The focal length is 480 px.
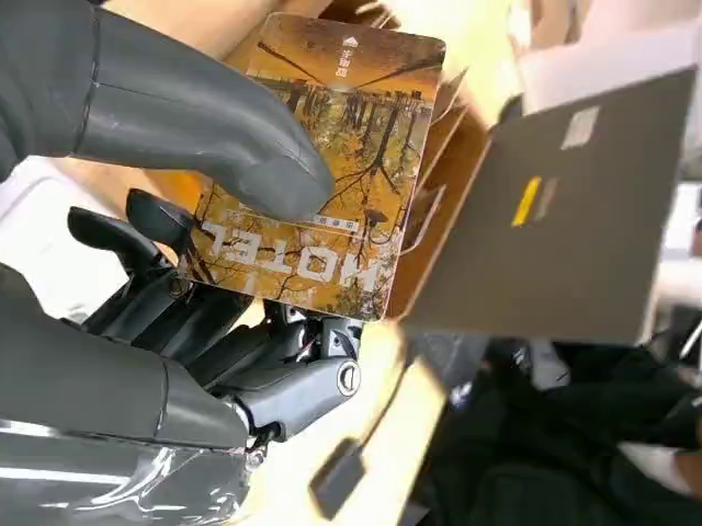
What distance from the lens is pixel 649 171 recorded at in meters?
0.489

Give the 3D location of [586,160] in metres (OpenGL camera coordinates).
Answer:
(0.264, 0.116, -0.552)

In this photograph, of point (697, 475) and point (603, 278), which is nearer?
point (603, 278)

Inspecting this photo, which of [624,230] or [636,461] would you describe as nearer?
[624,230]

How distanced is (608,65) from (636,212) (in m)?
0.477

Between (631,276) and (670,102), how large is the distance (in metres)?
0.245

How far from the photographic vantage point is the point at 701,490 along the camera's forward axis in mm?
631

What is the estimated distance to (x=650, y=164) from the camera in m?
0.493

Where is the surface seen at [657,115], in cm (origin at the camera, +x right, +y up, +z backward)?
(33.2, 16.0, -53.6)

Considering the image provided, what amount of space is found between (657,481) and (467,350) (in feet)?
0.975

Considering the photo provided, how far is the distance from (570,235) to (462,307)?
13.0 cm

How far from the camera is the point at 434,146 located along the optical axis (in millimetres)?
370

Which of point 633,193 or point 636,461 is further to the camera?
point 636,461

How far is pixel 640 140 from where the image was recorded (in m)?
0.525

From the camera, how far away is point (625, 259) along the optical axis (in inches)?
17.24

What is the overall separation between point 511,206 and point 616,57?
433 millimetres

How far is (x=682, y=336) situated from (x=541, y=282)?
3057 millimetres

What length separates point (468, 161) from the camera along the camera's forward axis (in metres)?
0.389

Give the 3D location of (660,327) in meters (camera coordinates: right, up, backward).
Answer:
(1.847, -0.385, -2.947)

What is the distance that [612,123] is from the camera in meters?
0.571

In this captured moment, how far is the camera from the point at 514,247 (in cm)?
52.7
